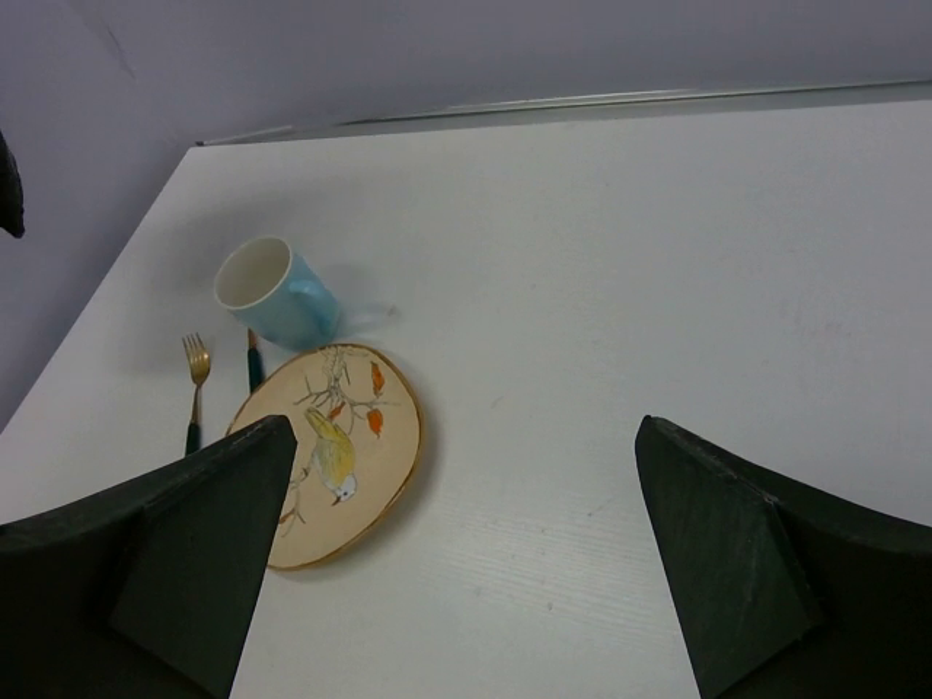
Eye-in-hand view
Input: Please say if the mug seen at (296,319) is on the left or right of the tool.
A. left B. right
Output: A
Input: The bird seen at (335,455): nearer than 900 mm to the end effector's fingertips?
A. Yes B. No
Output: A
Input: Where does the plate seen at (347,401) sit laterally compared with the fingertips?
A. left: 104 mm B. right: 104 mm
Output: A
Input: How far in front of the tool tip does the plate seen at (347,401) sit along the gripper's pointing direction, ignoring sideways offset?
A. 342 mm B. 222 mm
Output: B
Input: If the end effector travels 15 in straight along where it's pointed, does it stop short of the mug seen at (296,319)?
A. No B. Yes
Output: A
